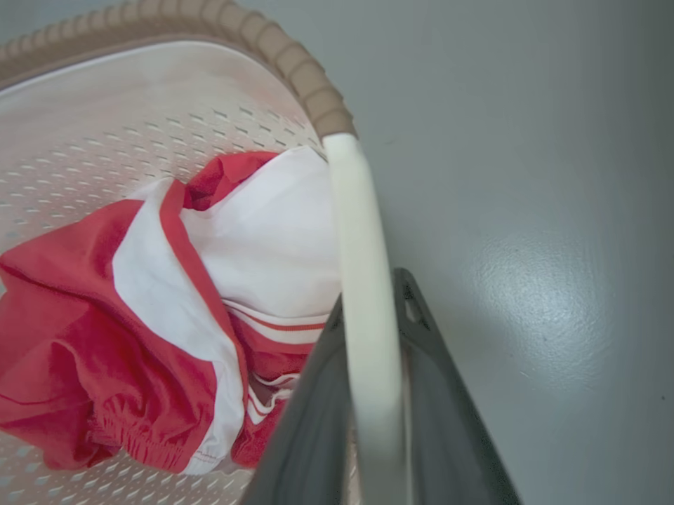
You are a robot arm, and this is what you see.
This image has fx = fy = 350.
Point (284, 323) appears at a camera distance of 17.7 cm.
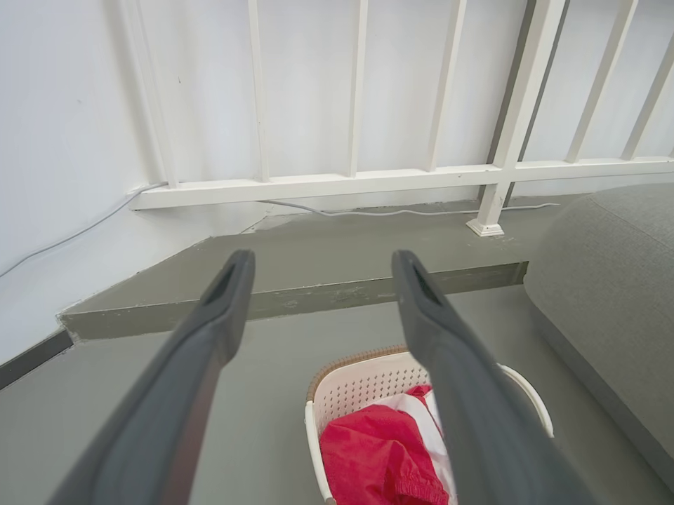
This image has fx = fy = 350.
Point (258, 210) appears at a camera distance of 98.4 cm.
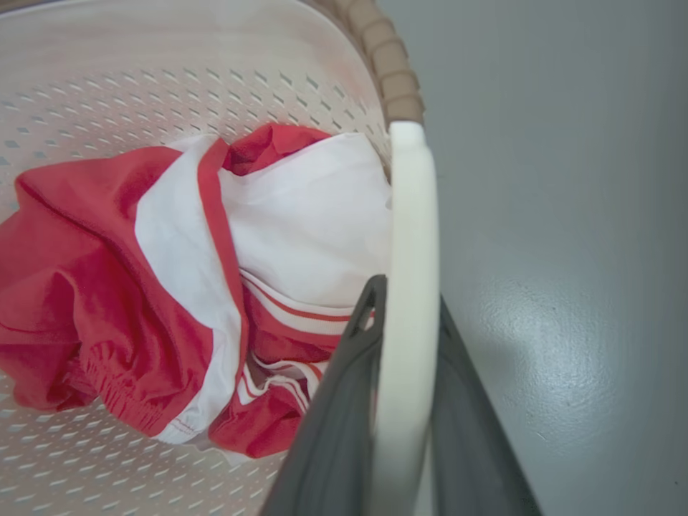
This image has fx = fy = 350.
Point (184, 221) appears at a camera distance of 16.8 cm.
